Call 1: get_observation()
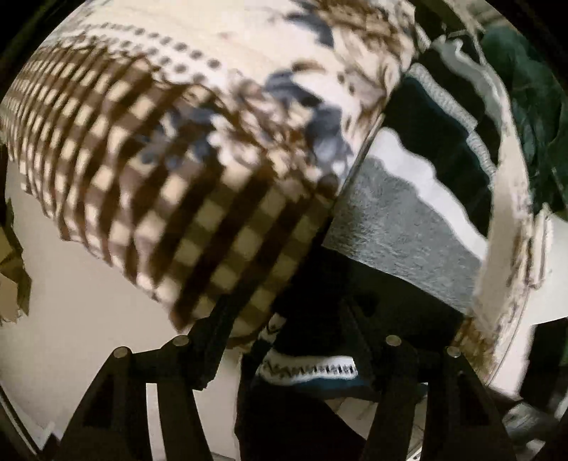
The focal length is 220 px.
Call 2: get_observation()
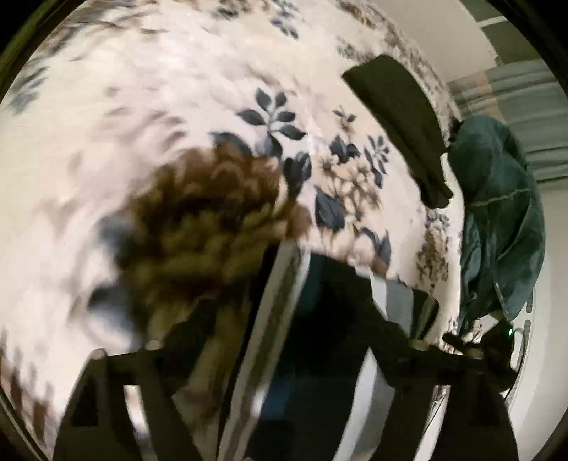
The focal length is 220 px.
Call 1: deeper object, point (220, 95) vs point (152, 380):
point (220, 95)
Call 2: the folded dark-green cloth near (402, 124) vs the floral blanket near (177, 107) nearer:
the floral blanket
